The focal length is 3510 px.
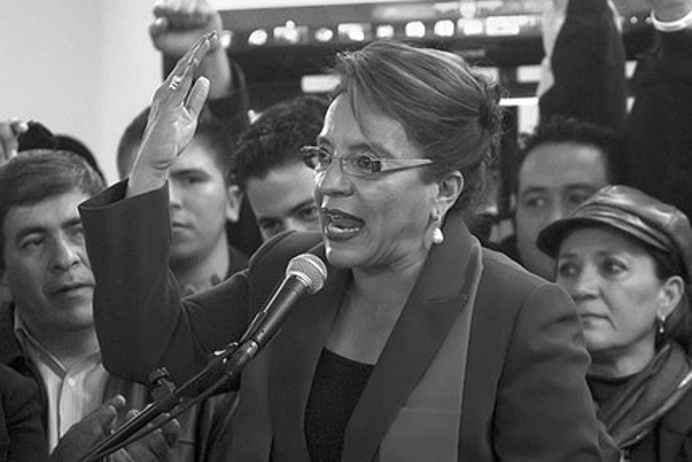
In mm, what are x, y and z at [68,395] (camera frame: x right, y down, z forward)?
(-476, 282, 6018)

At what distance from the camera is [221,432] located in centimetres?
580

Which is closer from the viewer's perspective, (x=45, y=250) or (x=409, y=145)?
(x=409, y=145)

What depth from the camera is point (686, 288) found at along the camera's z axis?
6.37 m

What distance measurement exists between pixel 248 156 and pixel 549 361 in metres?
2.41

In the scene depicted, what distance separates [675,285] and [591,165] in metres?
0.66

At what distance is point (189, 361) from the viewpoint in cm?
478

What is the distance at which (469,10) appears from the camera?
7.71 m

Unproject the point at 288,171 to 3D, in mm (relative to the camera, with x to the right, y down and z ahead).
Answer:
(-109, -114, 6719)

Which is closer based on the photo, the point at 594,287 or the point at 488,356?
the point at 488,356

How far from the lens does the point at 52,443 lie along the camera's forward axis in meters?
5.94

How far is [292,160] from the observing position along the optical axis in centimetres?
673

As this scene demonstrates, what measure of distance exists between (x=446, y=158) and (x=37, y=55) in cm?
637

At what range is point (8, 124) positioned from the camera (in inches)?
302

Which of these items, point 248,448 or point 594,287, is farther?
point 594,287

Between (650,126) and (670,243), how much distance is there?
0.52 m

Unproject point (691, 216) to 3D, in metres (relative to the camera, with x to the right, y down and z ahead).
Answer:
(0.66, -0.03, 6.75)

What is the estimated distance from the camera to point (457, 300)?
4590 millimetres

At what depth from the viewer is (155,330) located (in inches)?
184

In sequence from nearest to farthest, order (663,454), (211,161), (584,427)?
(584,427) < (663,454) < (211,161)

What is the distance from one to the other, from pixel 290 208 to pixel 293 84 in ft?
4.16

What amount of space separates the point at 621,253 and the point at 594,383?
0.29 meters

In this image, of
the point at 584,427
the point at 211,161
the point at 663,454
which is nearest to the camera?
the point at 584,427
